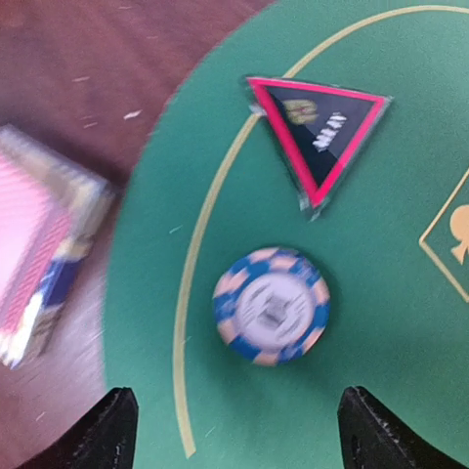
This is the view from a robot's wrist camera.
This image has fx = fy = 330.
To center on the chip at (272,297), the arm must translate right.
Along the tool axis, the chip at (272,297) sits beyond the tool tip by 0.037 m.
The up/down move of the end effector in its own frame that lines it up with the chip at (272,297) is 0.017 m up.
